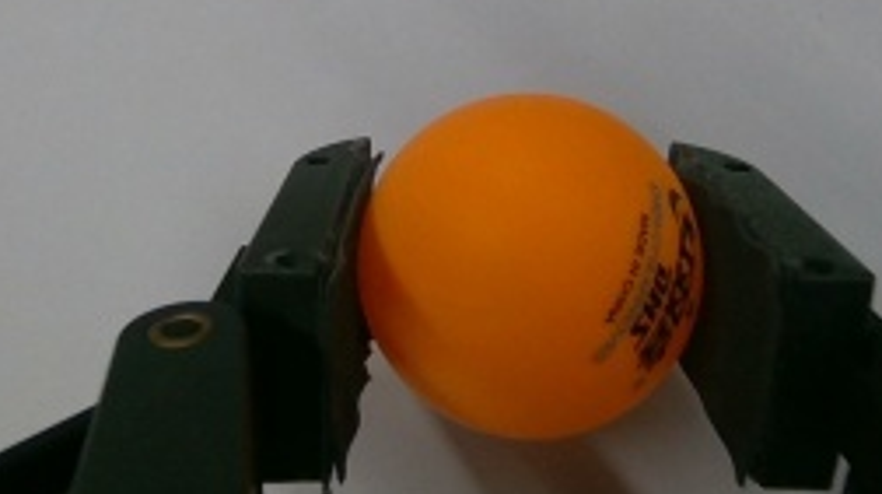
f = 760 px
Grasp planning: width of the orange ball? Give it in millimeters. Tell me briefly. Roughly 33 millimeters.
How far does the orange ball lie from the point of view of this shot? Give it in millimeters. Tell me briefly. The orange ball sits about 63 millimeters away.
